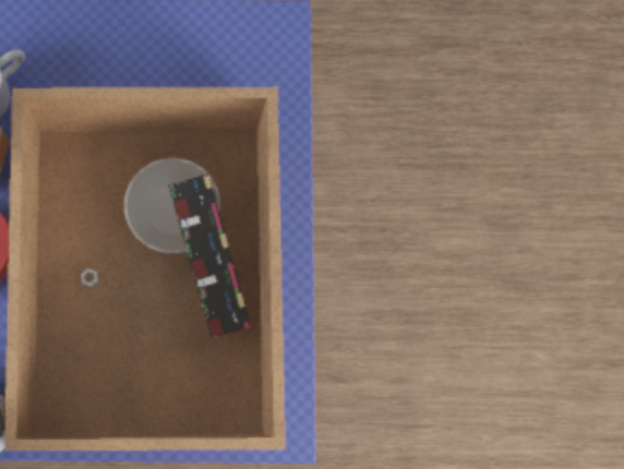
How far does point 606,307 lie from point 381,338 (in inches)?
18.27

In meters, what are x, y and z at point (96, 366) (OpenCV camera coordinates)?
(-0.263, 0.162, 1.427)

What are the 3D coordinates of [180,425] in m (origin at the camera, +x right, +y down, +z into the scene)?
(-0.160, 0.232, 1.429)

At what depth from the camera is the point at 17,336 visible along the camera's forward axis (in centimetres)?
125.8

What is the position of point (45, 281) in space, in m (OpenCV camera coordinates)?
(-0.329, 0.059, 1.434)

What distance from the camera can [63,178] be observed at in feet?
4.772

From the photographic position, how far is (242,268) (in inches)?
57.66

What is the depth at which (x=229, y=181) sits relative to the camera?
147.8 centimetres

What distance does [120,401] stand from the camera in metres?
1.425

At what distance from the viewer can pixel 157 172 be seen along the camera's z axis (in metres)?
1.450

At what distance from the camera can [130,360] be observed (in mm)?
1433

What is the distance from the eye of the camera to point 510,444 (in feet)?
7.923

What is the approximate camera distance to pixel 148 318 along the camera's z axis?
1443 mm
